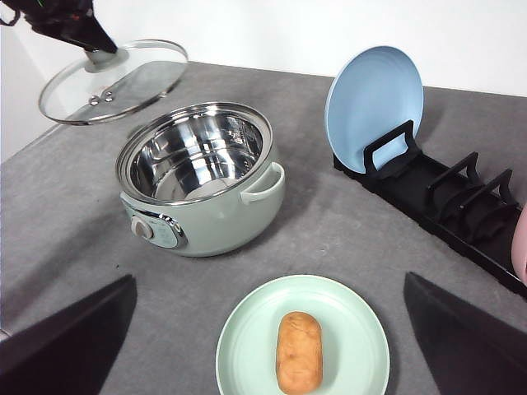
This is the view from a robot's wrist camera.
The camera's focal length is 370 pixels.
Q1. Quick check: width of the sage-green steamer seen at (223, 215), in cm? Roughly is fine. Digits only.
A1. 22

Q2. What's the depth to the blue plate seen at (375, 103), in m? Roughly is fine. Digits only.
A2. 0.62

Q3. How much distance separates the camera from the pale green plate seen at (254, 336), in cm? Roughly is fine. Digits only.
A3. 47

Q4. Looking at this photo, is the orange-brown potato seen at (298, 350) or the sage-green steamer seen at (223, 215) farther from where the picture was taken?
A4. sage-green steamer

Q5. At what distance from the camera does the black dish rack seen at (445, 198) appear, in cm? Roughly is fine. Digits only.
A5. 56

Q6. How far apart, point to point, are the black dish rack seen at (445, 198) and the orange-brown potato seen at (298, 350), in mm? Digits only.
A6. 327

